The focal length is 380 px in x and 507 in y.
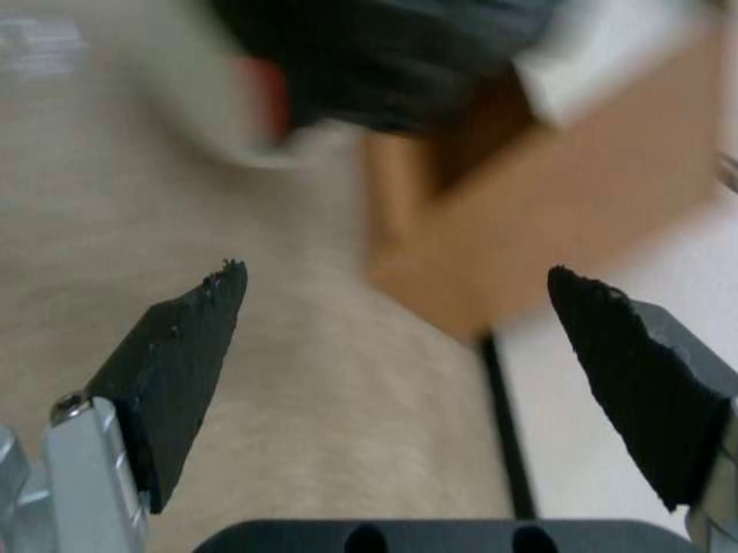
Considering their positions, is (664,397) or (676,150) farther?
(676,150)

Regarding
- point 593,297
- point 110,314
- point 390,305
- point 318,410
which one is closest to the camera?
point 593,297

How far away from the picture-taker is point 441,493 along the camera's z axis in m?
0.49

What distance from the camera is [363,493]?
1.245 feet

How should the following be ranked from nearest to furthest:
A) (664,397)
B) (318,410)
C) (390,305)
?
(664,397) → (318,410) → (390,305)

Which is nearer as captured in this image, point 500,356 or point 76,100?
point 76,100

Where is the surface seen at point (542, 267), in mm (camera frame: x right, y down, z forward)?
(253, -13, 539)

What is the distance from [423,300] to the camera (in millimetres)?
560

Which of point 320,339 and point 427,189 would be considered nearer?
point 320,339

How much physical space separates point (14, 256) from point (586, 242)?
0.58m

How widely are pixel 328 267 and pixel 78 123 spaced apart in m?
0.25

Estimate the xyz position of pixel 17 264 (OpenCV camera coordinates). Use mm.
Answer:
(-205, -6, 216)

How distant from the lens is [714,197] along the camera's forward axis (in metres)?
0.46

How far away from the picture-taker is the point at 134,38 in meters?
0.32

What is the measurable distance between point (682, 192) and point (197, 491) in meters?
0.57

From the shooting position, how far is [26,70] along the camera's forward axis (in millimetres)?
249

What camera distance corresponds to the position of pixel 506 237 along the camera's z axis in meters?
0.49

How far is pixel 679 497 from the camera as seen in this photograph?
0.264 ft

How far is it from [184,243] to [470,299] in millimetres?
418

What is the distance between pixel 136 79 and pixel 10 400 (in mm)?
208

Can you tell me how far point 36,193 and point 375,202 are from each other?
1.299ft

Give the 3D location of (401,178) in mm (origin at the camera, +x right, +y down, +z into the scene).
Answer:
(49, -112, 551)

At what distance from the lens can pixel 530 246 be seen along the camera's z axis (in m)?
0.50
